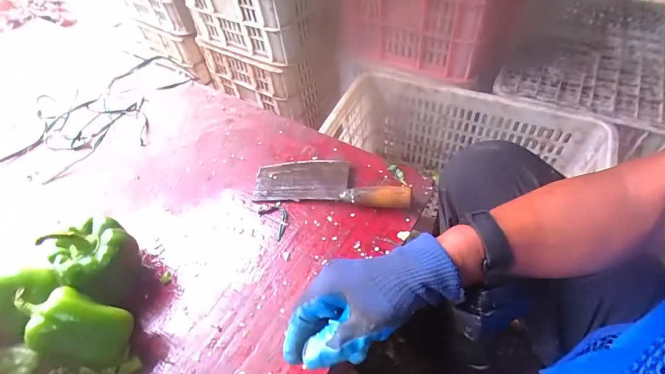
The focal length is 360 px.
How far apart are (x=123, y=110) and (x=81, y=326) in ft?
1.515

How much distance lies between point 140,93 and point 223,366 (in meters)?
0.572

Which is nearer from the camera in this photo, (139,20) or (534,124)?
(534,124)

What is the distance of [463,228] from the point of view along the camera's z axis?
1.084 ft

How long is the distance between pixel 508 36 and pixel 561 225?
764 mm

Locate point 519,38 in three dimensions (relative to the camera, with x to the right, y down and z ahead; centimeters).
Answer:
(49.5, -39.2, 94.4)

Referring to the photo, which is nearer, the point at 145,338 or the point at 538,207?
the point at 538,207

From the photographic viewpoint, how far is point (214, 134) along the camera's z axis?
65.0cm

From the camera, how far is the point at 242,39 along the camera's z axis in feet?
2.801

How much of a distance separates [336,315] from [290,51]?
0.727 m

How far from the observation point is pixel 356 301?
0.983ft

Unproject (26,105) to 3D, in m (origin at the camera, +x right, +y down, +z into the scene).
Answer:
(-0.636, -0.169, 0.740)

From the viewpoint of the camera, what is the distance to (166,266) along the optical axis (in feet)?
1.655

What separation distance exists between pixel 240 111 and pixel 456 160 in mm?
428

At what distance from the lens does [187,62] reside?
41.80 inches

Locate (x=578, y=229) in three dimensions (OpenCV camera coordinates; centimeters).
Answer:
(21.8, 3.8, 31.7)

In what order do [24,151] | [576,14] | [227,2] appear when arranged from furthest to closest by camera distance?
[576,14]
[227,2]
[24,151]

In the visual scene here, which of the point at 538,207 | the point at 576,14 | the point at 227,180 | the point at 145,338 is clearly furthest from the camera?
the point at 576,14

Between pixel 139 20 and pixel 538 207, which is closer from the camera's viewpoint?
pixel 538 207

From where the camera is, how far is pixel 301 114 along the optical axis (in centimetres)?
99.5

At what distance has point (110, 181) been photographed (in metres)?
0.608

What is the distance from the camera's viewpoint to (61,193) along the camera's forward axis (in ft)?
1.971

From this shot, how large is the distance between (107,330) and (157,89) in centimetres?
50.0
